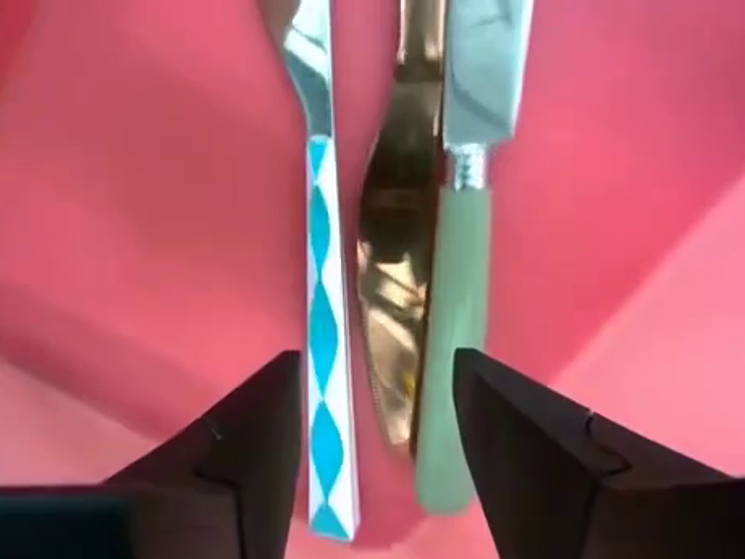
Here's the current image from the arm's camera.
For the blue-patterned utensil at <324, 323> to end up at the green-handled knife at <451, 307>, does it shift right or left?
right
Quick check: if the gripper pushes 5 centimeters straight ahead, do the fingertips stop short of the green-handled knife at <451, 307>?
No.
